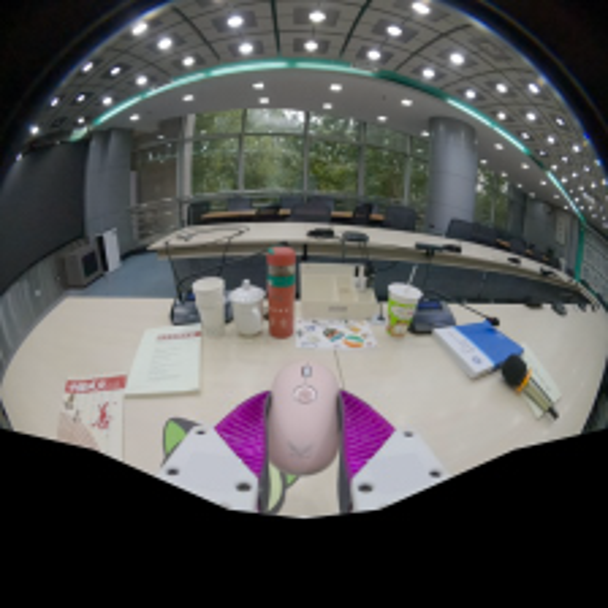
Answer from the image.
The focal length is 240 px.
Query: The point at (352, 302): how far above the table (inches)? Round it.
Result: 2 inches
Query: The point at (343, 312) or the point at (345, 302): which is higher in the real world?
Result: the point at (345, 302)
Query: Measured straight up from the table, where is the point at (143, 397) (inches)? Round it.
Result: 0 inches
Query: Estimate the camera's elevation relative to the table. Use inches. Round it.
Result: 14 inches
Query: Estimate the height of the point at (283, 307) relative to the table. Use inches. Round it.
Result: 3 inches
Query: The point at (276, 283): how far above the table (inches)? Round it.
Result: 6 inches
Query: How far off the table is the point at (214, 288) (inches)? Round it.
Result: 5 inches
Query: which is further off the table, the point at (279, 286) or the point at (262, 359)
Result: the point at (279, 286)
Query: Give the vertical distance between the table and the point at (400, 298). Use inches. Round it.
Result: 5 inches
